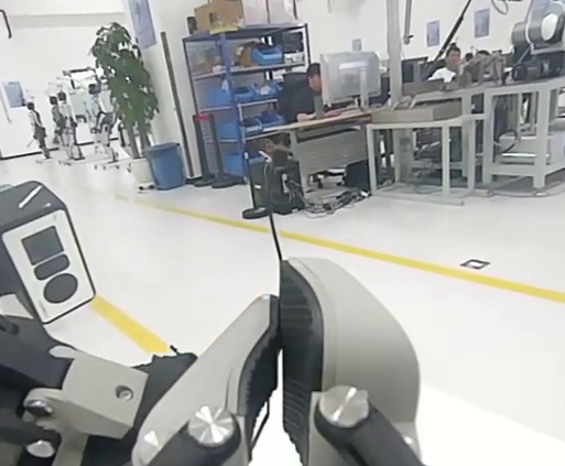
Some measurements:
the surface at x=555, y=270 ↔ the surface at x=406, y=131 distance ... 230 centimetres
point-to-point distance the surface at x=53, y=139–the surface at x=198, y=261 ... 449 centimetres
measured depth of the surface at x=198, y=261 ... 342 centimetres
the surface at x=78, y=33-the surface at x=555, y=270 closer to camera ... the surface at x=555, y=270
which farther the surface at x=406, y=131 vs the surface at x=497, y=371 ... the surface at x=406, y=131
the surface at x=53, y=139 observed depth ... 683 centimetres
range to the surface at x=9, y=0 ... 679 centimetres
